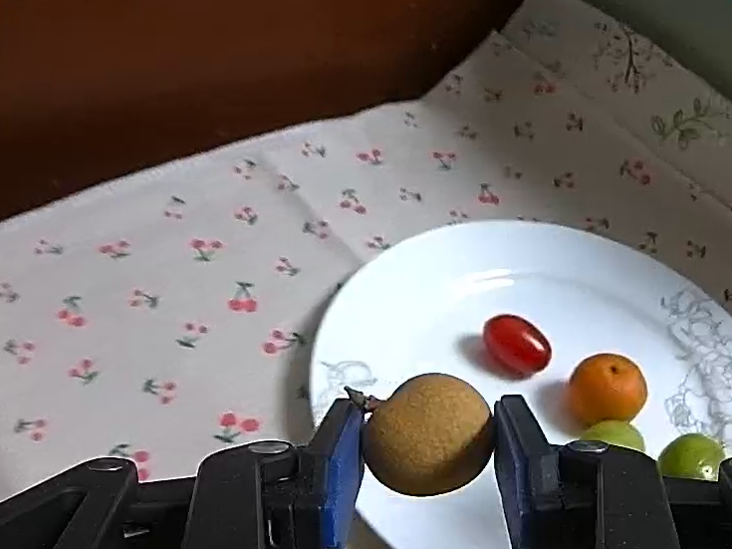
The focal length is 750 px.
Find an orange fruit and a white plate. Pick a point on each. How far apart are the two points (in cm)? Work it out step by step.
Orange fruit: pixel (608, 386), depth ≈ 28.3 cm
White plate: pixel (413, 310), depth ≈ 32.4 cm
Offset in the image plane ≈ 8.2 cm
Depth offset = 32.4 − 28.3 = 4.1 cm
Straight-line distance = √(offset in the image plane² + depth offset²) = √(8.2² + 4.1²) = 9.2 cm
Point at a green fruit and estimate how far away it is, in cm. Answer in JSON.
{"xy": [695, 453], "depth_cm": 25.7}
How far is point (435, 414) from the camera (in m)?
0.14
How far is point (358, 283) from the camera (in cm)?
32.1
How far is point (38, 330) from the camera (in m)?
0.28
